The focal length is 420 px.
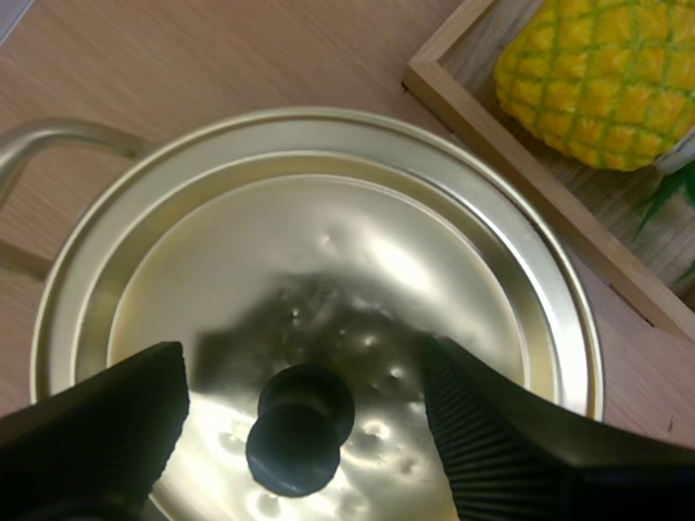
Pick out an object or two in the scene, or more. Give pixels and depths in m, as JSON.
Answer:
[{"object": "black knob", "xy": [300, 427], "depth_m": 0.097}]

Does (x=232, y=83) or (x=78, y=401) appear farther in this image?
(x=232, y=83)

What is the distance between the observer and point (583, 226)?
6.56 inches

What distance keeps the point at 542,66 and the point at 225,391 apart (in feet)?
0.46

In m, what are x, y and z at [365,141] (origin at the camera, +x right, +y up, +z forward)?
(0.003, 0.032, 0.115)

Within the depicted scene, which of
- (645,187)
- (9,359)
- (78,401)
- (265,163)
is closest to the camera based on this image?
(78,401)

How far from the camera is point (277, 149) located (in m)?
0.12

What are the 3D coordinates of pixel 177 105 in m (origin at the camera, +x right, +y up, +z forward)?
(-0.081, 0.070, 0.191)

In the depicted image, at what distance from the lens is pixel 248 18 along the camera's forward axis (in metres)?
0.19

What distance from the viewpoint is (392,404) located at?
0.13 m

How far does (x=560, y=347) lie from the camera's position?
12.3cm

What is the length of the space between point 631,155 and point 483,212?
0.06m

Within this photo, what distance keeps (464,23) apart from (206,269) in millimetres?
132

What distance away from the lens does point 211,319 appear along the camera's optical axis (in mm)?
128

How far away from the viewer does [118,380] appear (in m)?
0.09

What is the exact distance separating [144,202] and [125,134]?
8.7 cm

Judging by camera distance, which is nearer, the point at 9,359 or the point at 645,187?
the point at 645,187

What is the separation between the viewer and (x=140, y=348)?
131 millimetres
